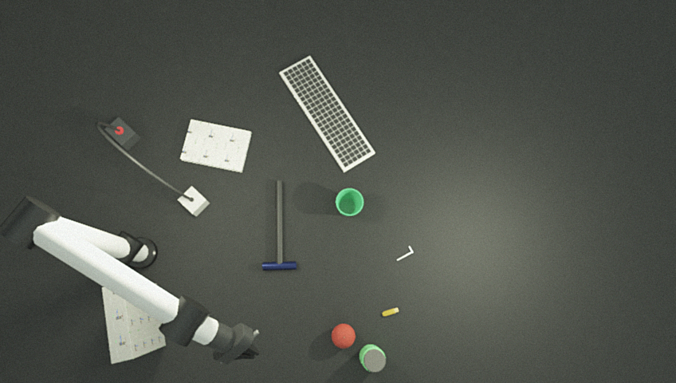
So which is further, the spot at column 236, row 1 or the box @ column 129, row 329?
The spot at column 236, row 1
Please report the distance between the lens and the cup @ column 349, row 202. Answer in m. Round it.
Approximately 1.6 metres
What is the distance between the camera and the book @ column 216, row 145 in m? Round it.
Approximately 1.6 metres
Which lies at a shorter distance from the camera: the spot at column 347, row 196 or the spot at column 17, row 229?
The spot at column 17, row 229
Estimate how far from the lens the keyboard @ column 327, row 113 is. Answer in m. Round it.
Approximately 1.6 metres
Camera-to-spot at column 323, row 79 range in m? Round it.
Approximately 1.7 metres
Work out how far the spot at column 90, row 219 is from the camera's viewpoint. Answer in m. Round it.
Approximately 1.5 metres
